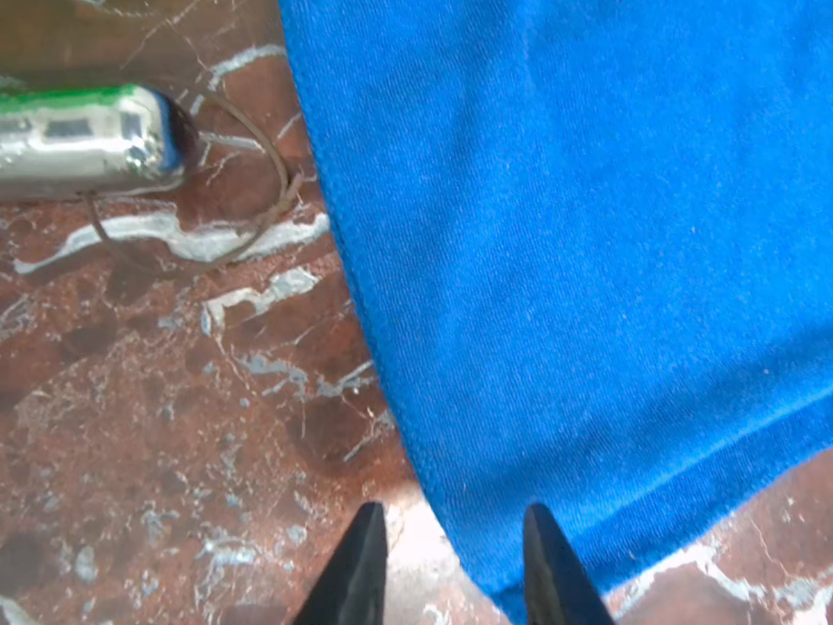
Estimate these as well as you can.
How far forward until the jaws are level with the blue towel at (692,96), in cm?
10.8 centimeters
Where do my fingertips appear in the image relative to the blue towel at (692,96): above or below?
below
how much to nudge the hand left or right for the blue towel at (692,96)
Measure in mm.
84 millimeters to the right
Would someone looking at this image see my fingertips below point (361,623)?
no
